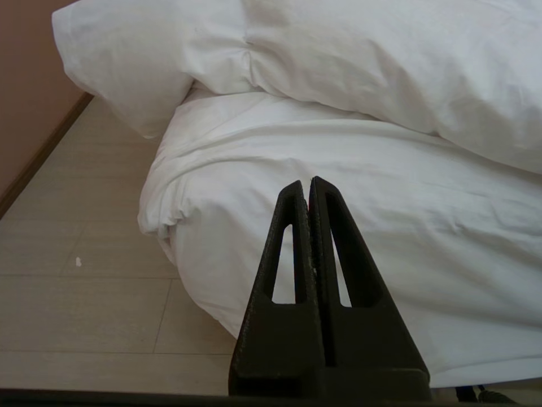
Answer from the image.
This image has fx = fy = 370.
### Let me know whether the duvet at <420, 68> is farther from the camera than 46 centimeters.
No

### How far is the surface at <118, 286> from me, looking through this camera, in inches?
Approximately 37.3 inches

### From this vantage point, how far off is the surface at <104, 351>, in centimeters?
Approximately 83.8 centimeters

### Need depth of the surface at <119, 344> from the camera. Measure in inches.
Approximately 33.4 inches

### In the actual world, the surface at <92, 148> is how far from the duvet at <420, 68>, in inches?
Approximately 49.5 inches

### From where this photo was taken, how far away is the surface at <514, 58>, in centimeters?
Approximately 30.9 centimeters

